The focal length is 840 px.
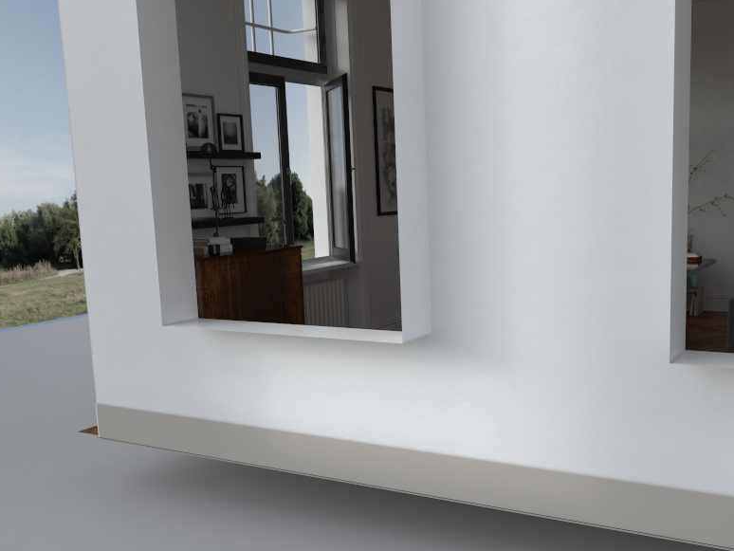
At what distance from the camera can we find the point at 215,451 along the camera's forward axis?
5285mm

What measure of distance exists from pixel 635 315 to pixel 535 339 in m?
0.50

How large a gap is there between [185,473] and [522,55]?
395 centimetres

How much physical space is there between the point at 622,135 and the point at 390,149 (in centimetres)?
543

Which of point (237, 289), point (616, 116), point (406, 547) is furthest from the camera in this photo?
point (237, 289)

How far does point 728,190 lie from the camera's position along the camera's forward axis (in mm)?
9865

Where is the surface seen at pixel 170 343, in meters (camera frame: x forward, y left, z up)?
(5.39, 1.25, -0.44)

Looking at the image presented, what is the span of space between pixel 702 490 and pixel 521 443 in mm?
878

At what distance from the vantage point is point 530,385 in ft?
13.4

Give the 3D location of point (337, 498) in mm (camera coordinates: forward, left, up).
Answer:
(5551, 200, -1486)

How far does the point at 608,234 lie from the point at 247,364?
91.7 inches

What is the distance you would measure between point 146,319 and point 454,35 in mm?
2714

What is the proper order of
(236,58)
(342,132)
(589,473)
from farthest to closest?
(342,132) > (236,58) > (589,473)

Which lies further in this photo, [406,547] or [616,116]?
[406,547]

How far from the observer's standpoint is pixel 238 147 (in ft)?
22.9

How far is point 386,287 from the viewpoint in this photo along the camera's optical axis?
9.05 metres

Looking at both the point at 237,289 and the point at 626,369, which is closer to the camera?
the point at 626,369

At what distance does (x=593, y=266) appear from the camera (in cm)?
385

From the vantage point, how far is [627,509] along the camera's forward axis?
3.88 metres

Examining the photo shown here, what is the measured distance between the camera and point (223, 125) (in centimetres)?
683

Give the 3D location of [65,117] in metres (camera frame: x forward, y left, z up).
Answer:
(9.63, 3.35, 1.76)

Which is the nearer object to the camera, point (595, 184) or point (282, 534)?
point (595, 184)

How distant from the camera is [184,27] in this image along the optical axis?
651 cm
